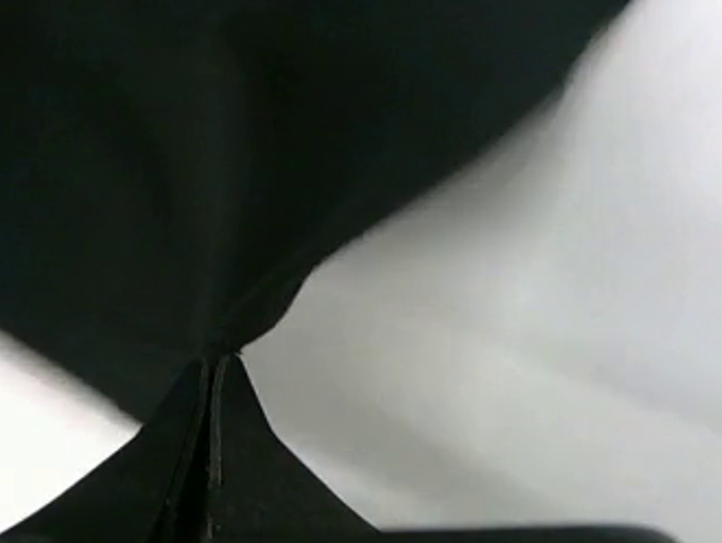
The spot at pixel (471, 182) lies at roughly 25.3 centimetres from the camera.
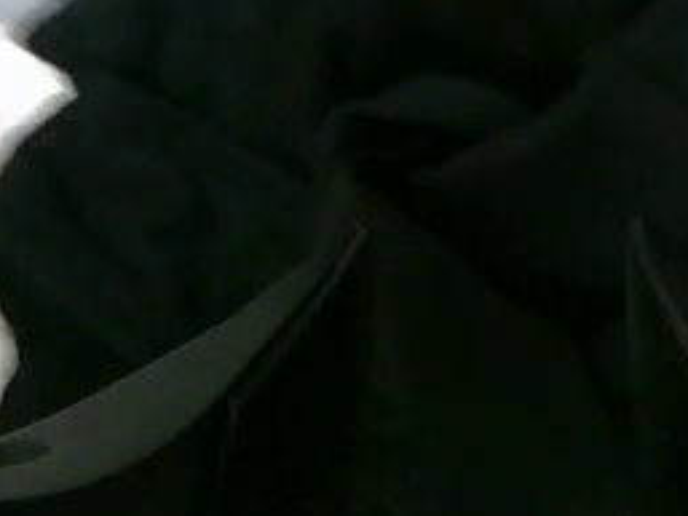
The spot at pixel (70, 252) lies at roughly 25.5 centimetres from the camera.
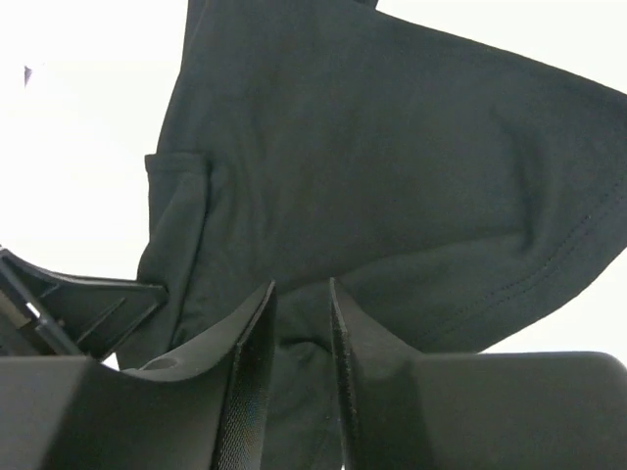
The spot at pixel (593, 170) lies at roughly 18.3 centimetres from the camera.
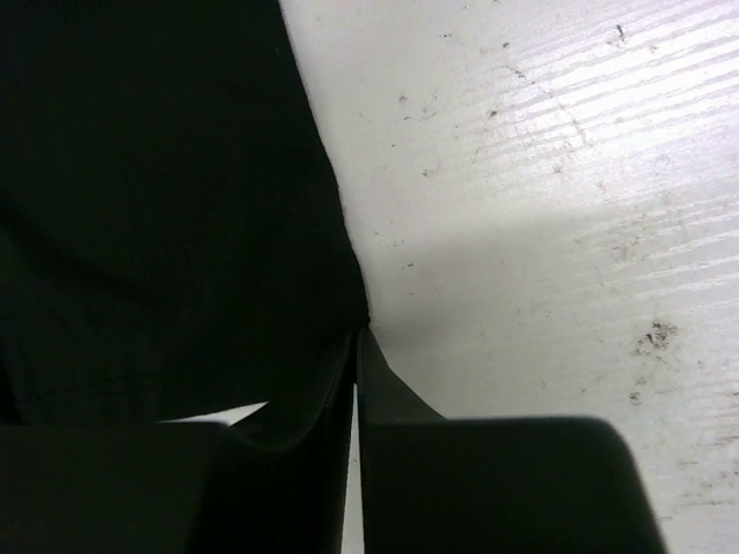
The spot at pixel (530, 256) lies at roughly 13.0 centimetres from the camera.
